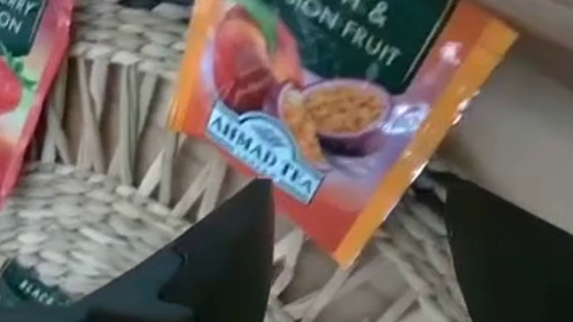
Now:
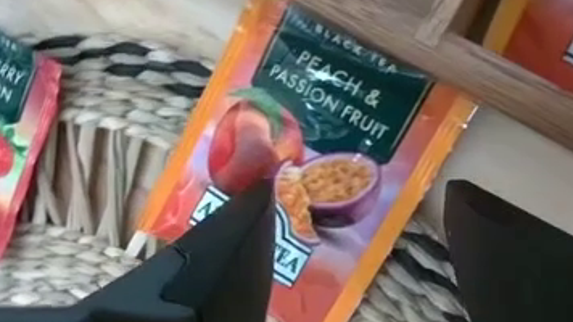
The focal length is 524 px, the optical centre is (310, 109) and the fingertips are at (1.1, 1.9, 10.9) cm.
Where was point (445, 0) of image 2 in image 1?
out of view
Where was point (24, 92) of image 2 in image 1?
[35, 24]
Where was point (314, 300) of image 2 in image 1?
[330, 227]
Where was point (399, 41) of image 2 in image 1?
out of view
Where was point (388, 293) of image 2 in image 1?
[411, 232]
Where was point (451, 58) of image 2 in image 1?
out of view
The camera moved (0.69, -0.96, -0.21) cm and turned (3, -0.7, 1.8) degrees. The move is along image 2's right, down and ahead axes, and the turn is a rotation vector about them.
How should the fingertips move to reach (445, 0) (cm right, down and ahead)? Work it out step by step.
Same point in image 1: out of view, so can't triangulate
Estimated depth ≈ 9.0 cm
Right of the camera = (x - centre x) · depth / focal length = (445 - 310) · 9.0 / 524 = 2.3 cm
Down from the camera = (y - centre y) · depth / focal length = (0 - 109) · 9.0 / 524 = -1.9 cm
Offset = (right, down, depth) - fingertips = (2.3, -1.9, 9.0) - (1.1, 1.9, 10.9) = (1.2, -3.8, -1.9) cm
Between the fingers? no
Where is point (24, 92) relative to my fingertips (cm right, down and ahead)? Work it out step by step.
Same point in image 1: (35, 24)
Lens distortion: small
With the camera's turn undone = (35, 24) rotated by (-3, 0.7, -1.8) degrees = (43, 61)
Disparity in y = 61 - 92 = -31 px
Pixels from centre = 61 - 109 = -48 px
Depth = (focal length · move down - pixels from centre · move ahead) / disparity = (524 · (-0.96) - (-48) · (-0.21)) / (-31) = (-503.04 - 10.08) / (-31) = -513.12 / (-31) = 16.6 cm
Right of the camera = (x - centre x) · depth / focal length = (24 - 310) · 16.6 / 524 = -9.1 cm
Down from the camera = (y - centre y) · depth / focal length = (92 - 109) · 16.6 / 524 = -0.5 cm
Offset = (right, down, depth) - fingertips = (-9.1, -0.5, 16.6) - (1.1, 1.9, 10.9) = (-10.2, -2.4, 5.7) cm
Between the fingers? no
